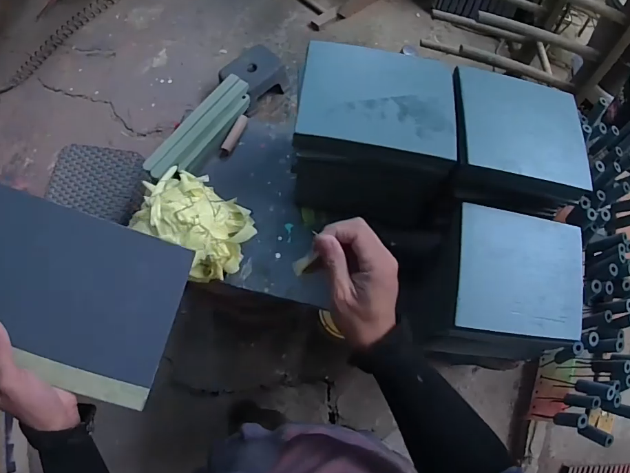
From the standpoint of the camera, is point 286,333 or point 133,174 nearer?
point 133,174

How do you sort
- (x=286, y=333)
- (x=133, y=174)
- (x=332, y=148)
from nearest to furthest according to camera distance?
1. (x=332, y=148)
2. (x=133, y=174)
3. (x=286, y=333)

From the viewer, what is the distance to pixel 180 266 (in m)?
0.339

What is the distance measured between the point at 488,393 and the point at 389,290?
4.369 feet

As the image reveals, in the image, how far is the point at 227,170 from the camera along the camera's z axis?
75.2 centimetres

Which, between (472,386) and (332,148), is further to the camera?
(472,386)

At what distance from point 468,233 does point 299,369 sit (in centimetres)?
107.1

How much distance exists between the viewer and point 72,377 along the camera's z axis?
0.305 meters

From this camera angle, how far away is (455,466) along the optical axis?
397 mm

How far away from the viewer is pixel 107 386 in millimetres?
319

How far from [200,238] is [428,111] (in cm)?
34.8

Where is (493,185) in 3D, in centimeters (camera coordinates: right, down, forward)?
(24.7, -6.4, 53.6)

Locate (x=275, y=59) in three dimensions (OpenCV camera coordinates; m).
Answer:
(-0.150, -0.798, 1.801)

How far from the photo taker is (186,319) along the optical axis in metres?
1.337

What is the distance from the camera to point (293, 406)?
1.387m

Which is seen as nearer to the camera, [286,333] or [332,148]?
[332,148]

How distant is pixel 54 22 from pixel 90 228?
8.311 feet

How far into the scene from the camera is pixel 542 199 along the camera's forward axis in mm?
556

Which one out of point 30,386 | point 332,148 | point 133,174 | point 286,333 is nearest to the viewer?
point 30,386

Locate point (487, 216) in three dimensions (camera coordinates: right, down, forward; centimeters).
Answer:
(23.2, -2.3, 52.7)

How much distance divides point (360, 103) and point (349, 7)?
177.1cm

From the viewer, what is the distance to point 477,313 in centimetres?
48.4

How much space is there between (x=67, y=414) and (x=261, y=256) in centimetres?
44.7
